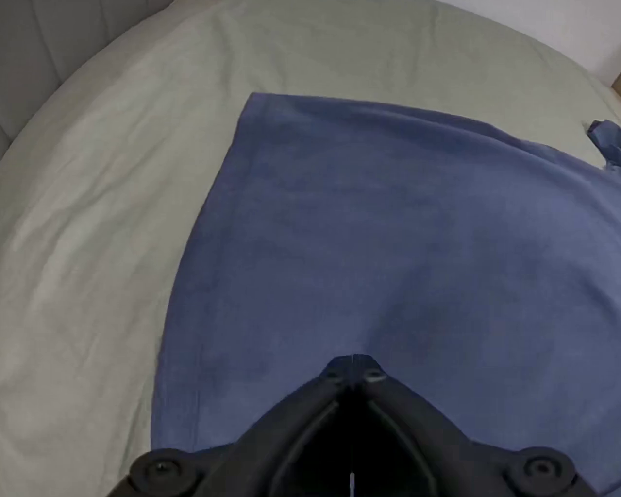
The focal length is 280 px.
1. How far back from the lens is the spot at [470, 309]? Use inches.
Roughly 5.6in.
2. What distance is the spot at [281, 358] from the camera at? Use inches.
Roughly 5.3in.
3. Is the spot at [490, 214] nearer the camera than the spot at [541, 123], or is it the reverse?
The spot at [490, 214].
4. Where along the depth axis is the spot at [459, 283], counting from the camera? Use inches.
Roughly 5.9in.
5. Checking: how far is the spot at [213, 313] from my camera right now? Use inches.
Roughly 5.6in.
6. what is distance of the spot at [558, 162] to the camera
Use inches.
Roughly 7.2in.
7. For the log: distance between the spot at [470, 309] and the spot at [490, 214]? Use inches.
Roughly 2.8in.
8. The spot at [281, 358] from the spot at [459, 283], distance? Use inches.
Roughly 4.4in.
